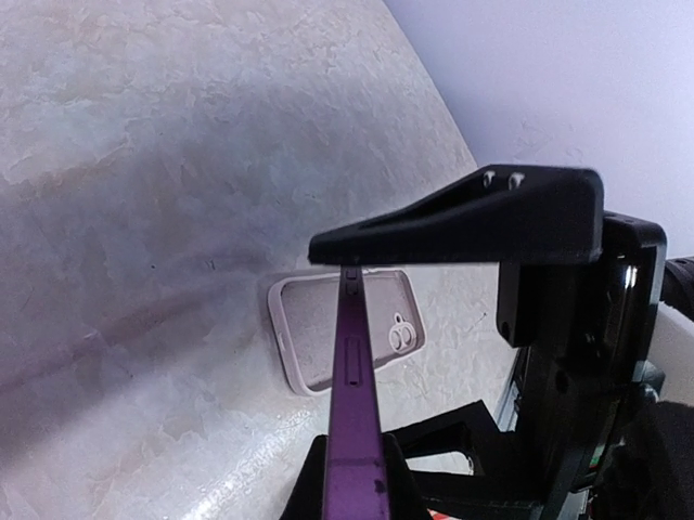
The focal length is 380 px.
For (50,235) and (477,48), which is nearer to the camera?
(50,235)

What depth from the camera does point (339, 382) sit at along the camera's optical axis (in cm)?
8.2

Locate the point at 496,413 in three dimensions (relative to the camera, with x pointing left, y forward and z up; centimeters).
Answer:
(-18.1, 42.1, -18.7)

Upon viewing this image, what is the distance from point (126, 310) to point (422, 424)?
0.489 feet

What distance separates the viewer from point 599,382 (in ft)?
0.307

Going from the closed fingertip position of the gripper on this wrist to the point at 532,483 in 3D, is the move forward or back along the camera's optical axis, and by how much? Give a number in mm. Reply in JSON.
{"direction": "forward", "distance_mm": 19}

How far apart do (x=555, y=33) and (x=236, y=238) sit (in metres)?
0.650

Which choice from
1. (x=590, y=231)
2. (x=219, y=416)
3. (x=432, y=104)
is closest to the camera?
(x=590, y=231)

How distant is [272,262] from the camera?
24.5 centimetres

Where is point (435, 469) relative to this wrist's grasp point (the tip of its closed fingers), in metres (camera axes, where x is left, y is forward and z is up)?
(-0.077, 0.210, -0.138)

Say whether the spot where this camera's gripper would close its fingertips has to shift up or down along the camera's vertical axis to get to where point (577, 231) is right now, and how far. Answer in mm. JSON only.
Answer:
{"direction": "up", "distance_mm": 58}

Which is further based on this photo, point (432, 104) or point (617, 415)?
point (432, 104)

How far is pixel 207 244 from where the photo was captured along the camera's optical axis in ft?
0.696

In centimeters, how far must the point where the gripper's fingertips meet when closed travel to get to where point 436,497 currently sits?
5.0

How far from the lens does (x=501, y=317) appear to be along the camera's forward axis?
0.480 ft

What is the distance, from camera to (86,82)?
0.173m

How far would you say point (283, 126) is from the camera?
29.2 cm

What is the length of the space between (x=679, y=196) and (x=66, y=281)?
0.830 m

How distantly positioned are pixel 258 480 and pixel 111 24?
12.05 inches

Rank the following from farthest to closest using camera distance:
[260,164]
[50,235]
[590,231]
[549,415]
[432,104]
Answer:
[432,104]
[260,164]
[50,235]
[549,415]
[590,231]

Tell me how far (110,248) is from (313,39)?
12.69 inches

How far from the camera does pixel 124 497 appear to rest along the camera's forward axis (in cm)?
13.2

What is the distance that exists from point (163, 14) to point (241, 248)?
196mm

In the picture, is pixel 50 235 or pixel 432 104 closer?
pixel 50 235

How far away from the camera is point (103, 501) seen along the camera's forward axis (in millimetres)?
125

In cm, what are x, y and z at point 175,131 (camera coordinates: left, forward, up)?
(10.9, 21.5, 8.1)

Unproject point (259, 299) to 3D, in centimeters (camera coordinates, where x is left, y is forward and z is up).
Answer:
(5.4, 22.8, -2.4)
